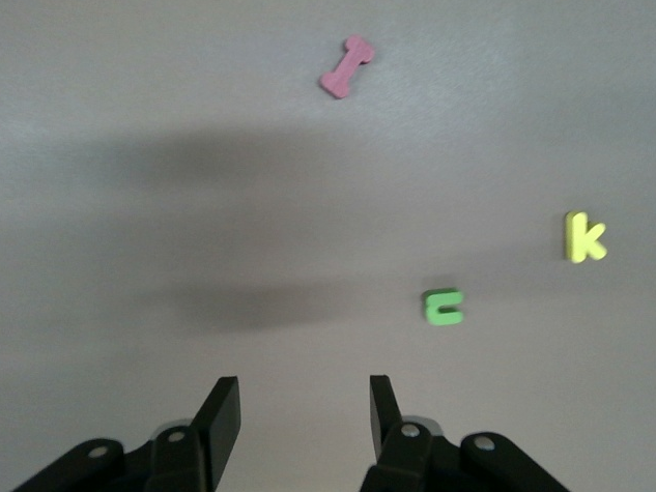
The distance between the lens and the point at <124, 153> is 0.24 meters.
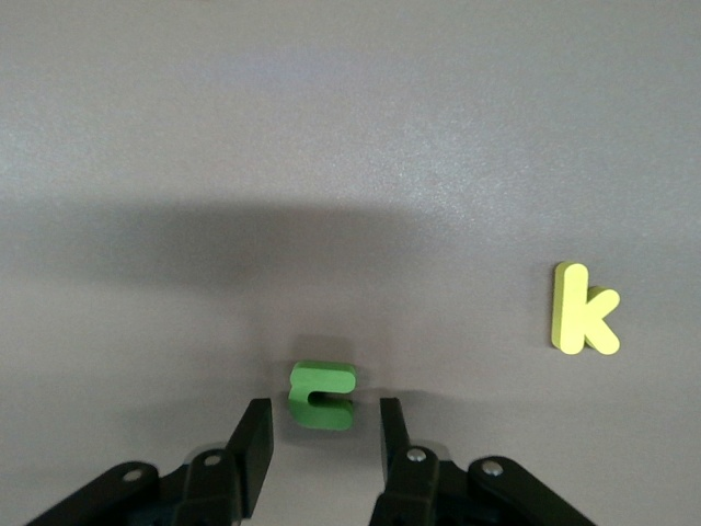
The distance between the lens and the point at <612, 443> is 0.16 meters.
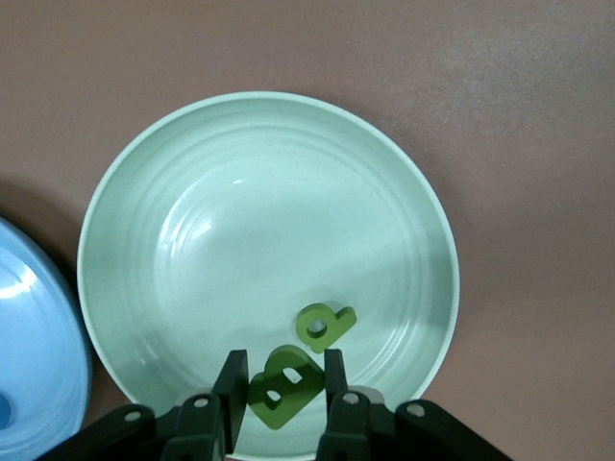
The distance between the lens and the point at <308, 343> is 0.21 meters.
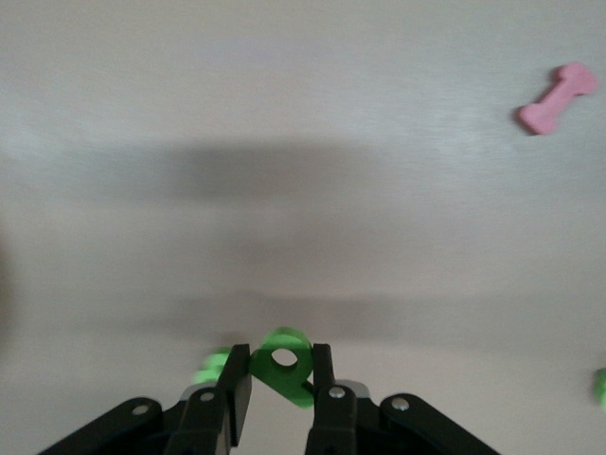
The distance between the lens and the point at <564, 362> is 0.20 meters.
